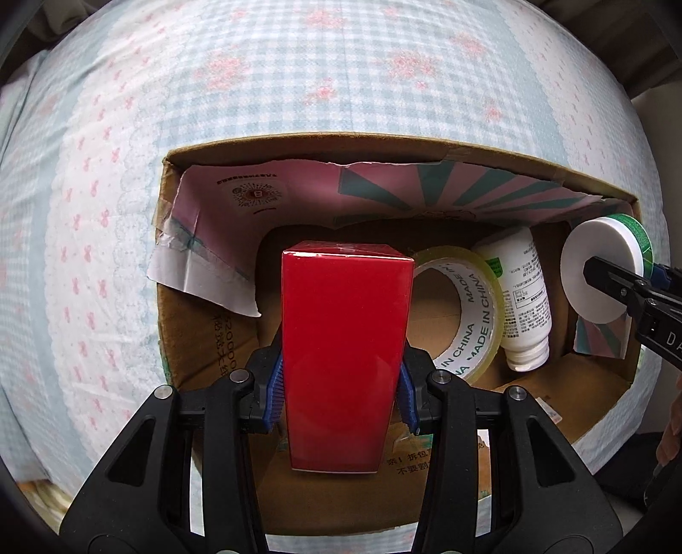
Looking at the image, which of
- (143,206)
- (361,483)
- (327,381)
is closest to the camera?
(327,381)

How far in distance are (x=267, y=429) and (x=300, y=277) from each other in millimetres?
50

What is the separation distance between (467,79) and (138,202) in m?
0.324

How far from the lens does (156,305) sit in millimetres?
161

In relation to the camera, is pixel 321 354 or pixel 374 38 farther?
pixel 374 38

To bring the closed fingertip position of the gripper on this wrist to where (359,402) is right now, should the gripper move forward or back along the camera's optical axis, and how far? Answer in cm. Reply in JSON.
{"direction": "back", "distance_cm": 4.3}

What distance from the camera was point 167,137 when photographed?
0.167m

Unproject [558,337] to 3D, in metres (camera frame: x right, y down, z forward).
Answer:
(0.218, 0.077, 0.188)

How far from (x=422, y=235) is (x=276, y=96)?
0.157 meters

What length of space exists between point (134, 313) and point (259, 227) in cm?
13.2

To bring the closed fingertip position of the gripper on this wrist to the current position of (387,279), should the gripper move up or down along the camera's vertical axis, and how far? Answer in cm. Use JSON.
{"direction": "up", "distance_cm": 2.9}

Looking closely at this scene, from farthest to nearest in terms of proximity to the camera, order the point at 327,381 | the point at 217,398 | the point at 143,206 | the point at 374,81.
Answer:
the point at 374,81, the point at 143,206, the point at 327,381, the point at 217,398

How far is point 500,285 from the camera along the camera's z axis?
0.148 meters

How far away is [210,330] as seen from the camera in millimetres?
101

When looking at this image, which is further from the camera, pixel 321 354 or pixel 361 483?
pixel 361 483

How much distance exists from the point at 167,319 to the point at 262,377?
1.52 inches

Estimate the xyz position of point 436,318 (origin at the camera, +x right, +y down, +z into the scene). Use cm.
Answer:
(7.0, 4.3, 18.2)

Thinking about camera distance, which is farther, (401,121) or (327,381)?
(401,121)

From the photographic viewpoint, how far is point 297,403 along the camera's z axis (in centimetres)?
8.8

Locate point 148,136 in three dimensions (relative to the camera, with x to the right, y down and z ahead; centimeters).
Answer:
(-16.9, -10.9, 16.5)

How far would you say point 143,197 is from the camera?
16.4cm

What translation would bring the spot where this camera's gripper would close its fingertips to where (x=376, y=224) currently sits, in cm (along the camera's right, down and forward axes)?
(2.4, -5.9, 4.4)

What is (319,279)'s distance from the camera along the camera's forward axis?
0.081 meters

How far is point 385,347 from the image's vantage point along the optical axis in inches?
3.32

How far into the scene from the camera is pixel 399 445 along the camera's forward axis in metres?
0.135

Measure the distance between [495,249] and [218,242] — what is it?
16.2 centimetres

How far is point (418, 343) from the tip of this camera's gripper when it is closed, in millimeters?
80
